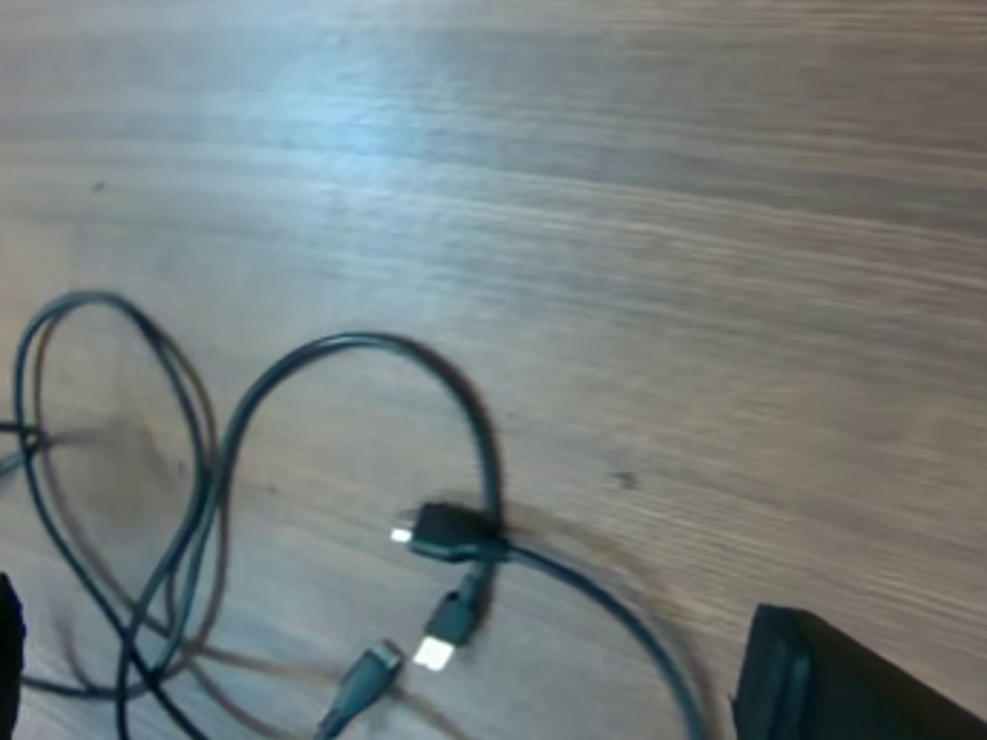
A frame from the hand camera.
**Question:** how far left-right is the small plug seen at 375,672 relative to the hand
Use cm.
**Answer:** Left 0.9 cm.

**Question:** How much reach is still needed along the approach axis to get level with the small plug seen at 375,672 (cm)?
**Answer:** 22.7 cm.

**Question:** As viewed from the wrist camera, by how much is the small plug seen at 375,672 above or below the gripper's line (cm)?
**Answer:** Down 23.6 cm.

